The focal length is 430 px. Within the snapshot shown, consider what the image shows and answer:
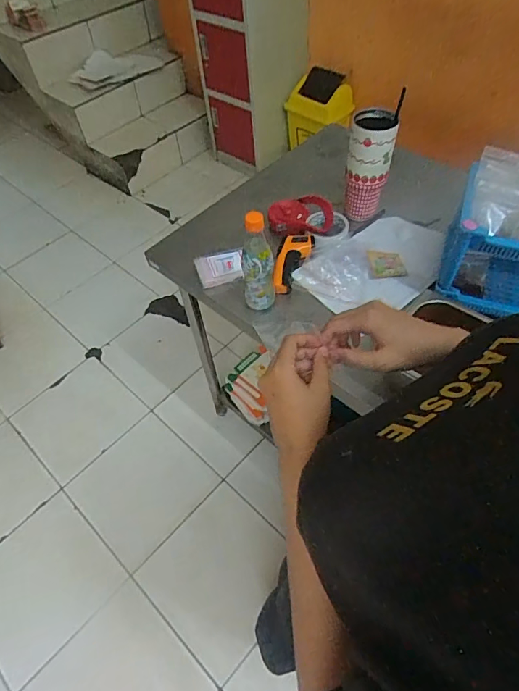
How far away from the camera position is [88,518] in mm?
1495

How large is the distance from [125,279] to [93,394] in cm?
84.1

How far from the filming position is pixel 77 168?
8.114 ft

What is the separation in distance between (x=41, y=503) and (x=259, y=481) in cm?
76.9

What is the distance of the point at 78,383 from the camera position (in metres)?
1.842

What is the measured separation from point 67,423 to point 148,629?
2.681 ft

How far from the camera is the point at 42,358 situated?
6.426 feet

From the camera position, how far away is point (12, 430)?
1.700 metres

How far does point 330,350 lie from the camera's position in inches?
18.37

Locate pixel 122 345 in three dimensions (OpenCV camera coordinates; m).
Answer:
(-0.591, -0.002, 1.865)

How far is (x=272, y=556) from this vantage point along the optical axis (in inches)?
53.50

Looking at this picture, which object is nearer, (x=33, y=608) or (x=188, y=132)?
(x=33, y=608)

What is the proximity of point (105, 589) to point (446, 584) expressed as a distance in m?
1.406

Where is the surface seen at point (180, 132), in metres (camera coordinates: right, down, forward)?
(-0.478, -1.299, 2.626)

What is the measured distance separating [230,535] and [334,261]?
37.95 inches

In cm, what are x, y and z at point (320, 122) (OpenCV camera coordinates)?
(32.6, -120.2, 232.8)

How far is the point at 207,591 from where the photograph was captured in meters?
1.302

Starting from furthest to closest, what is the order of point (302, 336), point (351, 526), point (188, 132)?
point (188, 132) > point (302, 336) > point (351, 526)

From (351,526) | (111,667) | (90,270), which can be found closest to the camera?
(351,526)

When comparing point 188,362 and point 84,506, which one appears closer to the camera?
point 84,506

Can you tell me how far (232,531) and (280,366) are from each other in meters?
1.144

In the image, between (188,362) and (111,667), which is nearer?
(111,667)

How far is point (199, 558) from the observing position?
1356 millimetres
